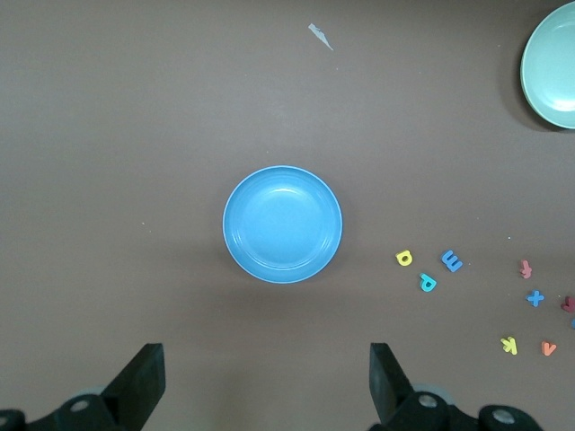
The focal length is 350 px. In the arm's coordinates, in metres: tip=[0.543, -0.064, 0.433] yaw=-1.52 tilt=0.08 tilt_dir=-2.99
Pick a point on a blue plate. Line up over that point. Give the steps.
Blue plate: pixel (282, 213)
Where the gripper would land: (282, 214)
Gap right in the picture ≈ 0.000 m
Gap up in the picture ≈ 0.002 m
Picture right, in the arm's axes = (cos(yaw), sin(yaw)) = (cos(-1.52), sin(-1.52)) = (0.051, -0.999)
Picture up, in the arm's axes = (-sin(yaw), cos(yaw)) = (0.999, 0.051)
Move = gap right · picture right + gap up · picture up = 0.000 · (0.051, -0.999) + 0.002 · (0.999, 0.051) = (0.002, 0.000) m
New position = tip + move = (0.543, -0.064) + (0.002, 0.000) = (0.545, -0.064) m
Length of the move = √(0.002² + 0.000²) = 0.002 m
Lined up to begin with (within 0.02 m)? 0.002 < 0.02, so yes
